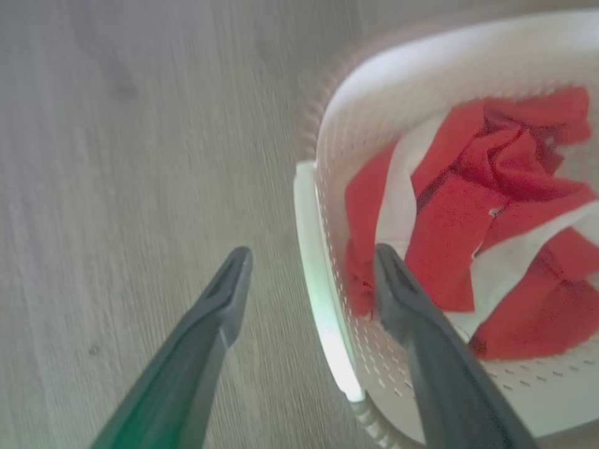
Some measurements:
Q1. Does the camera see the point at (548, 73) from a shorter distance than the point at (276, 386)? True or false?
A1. True

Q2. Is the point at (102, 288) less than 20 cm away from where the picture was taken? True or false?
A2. False

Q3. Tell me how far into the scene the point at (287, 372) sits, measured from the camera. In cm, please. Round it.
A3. 30 cm

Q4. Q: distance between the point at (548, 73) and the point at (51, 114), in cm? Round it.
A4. 44 cm

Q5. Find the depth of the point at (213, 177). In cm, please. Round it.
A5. 29 cm

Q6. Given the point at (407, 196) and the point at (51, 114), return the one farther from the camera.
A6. The point at (51, 114)

